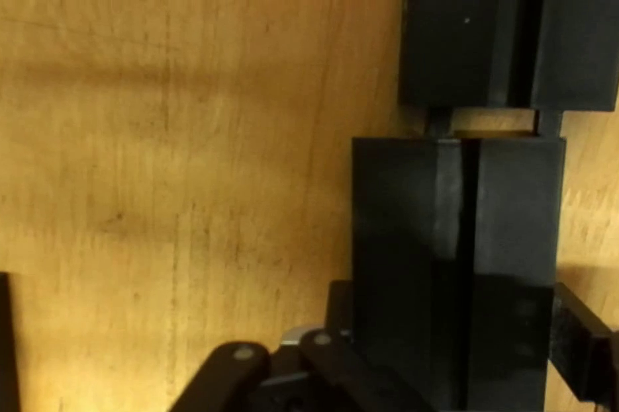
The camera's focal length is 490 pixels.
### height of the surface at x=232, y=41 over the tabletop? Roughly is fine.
0 millimetres

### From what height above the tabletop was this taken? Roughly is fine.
162 millimetres

